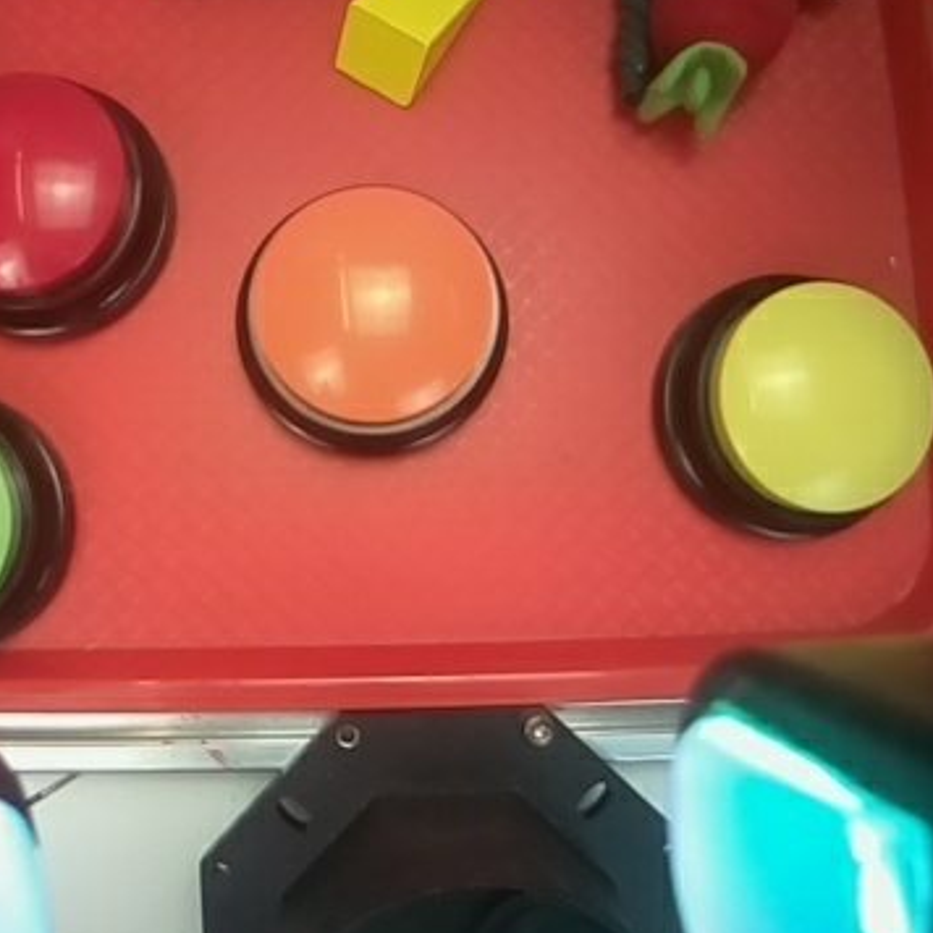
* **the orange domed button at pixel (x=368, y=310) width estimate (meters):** 0.08
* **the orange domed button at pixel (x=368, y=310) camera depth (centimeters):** 26
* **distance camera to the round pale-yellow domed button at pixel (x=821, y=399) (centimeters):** 26
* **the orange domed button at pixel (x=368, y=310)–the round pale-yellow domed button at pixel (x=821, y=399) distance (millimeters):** 140
